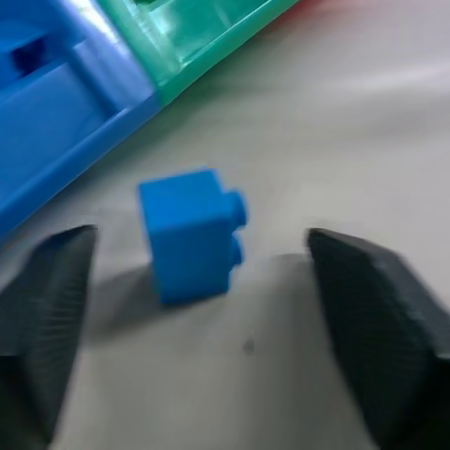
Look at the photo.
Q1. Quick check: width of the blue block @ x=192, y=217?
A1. ~2.3 cm

